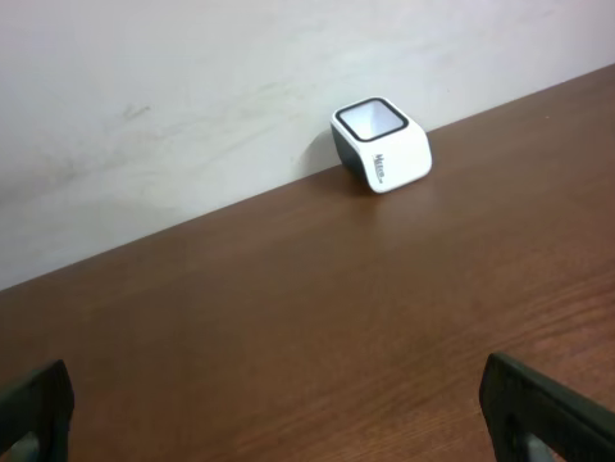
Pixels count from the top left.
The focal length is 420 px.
Q1. Of the wall at (126, 103) and the point at (496, 361), which has the smaller depth?
A1. the point at (496, 361)

Q2. What is the depth value of the point at (514, 125)? A rough figure will do.
A2. around 0.61 meters

Q3. Give the 3D distance separating the wall at (126, 103) and the point at (586, 392). A rough figure will do.
A3. around 0.55 meters

Q4. does the point at (570, 64) sit closer to the lens than the point at (586, 392) does
A4. no

Q5. Give me the range from the camera to the point at (447, 148). A rough figure will do.
A5. around 0.60 meters

Q6. How far away does the point at (109, 326) sit from the point where this was shot? A rough figure will do.
A6. around 0.44 meters

Q7. how far away is the point at (577, 286) from the camera in this shot
A rough figure will do.
A7. around 0.33 meters

